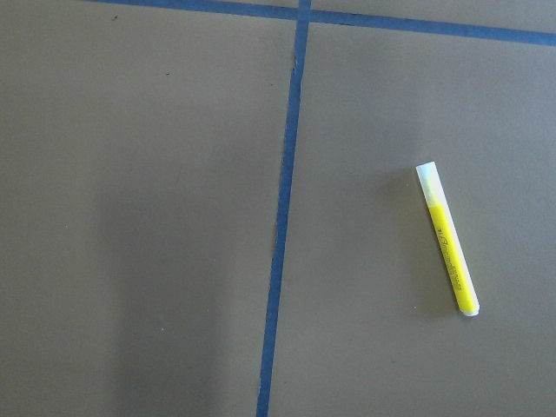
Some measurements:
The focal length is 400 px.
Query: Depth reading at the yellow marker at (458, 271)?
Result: ~33.0 cm.
